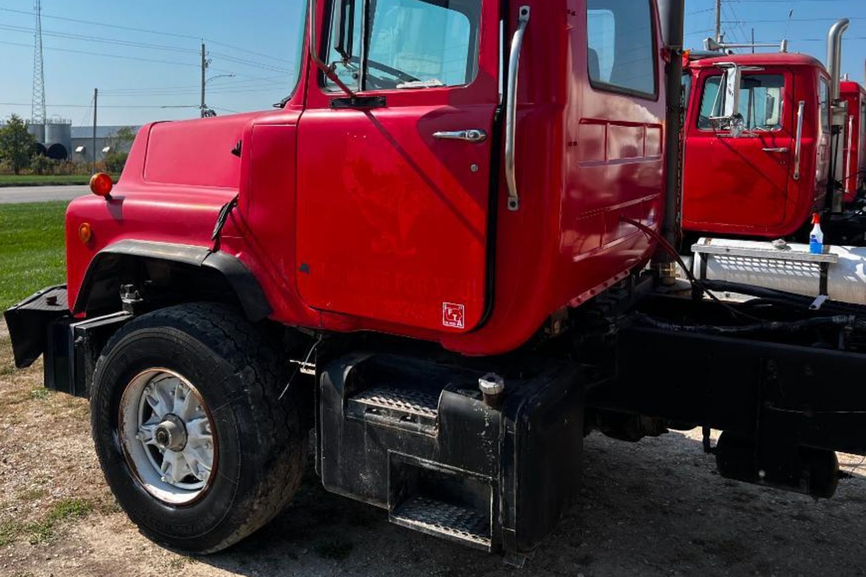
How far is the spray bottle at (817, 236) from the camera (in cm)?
375.9
